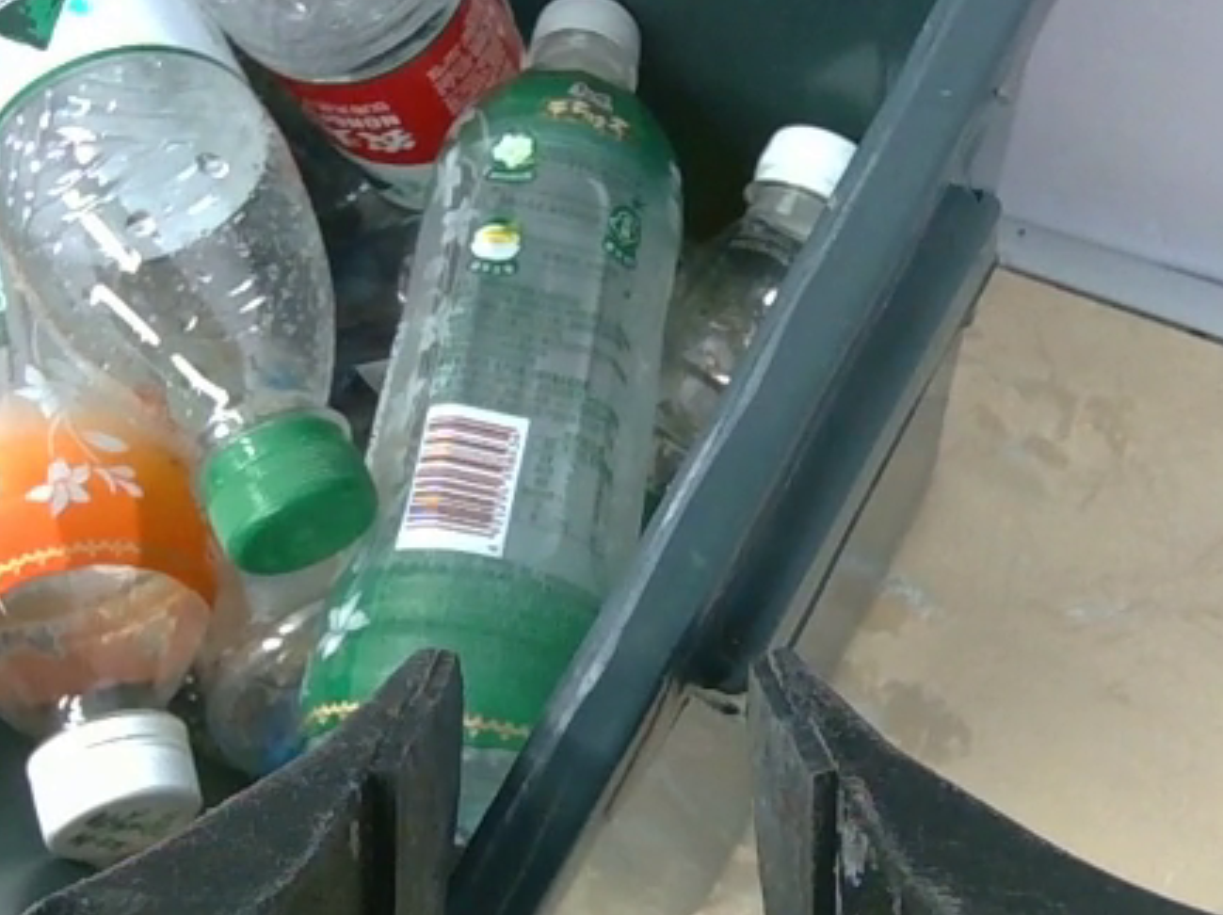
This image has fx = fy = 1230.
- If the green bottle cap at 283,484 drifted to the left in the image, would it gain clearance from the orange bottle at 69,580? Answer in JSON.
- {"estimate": "no"}
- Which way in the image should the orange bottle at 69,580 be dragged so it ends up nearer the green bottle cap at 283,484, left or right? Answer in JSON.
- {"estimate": "right"}
